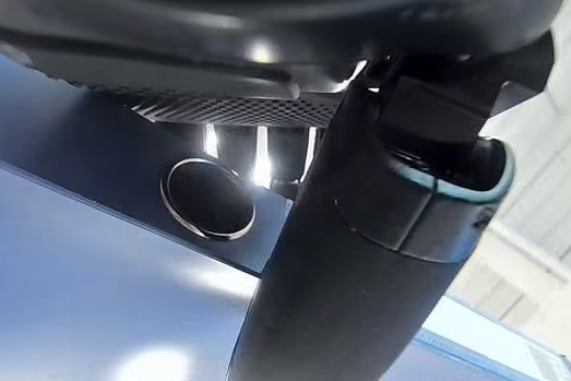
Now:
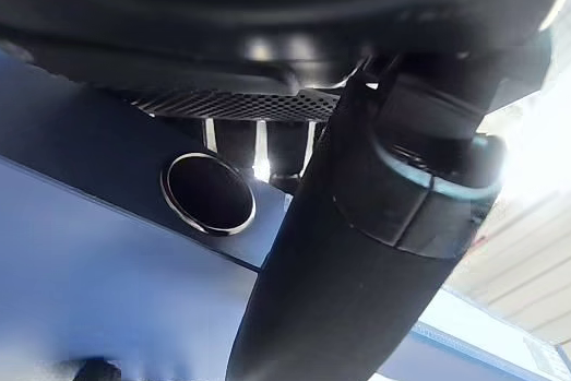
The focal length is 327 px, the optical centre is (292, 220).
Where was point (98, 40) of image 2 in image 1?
on the gripper
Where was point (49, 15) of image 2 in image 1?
on the gripper
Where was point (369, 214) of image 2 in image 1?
on the gripper
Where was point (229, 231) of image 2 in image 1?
moved
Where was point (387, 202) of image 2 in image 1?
on the gripper
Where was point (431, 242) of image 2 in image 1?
on the gripper
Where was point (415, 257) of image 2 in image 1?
on the gripper
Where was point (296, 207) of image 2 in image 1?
on the gripper
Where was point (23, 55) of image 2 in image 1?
on the gripper
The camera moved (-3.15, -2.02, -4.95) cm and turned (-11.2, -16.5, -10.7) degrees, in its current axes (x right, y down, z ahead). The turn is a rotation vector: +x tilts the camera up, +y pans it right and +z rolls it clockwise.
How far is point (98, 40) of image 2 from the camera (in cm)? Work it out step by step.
Match in image 1: it moves with the camera, so can't triangulate
Estimated depth ≈ 4.8 cm
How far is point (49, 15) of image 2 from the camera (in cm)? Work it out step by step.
Match in image 1: it moves with the camera, so can't triangulate
Estimated depth ≈ 4.5 cm
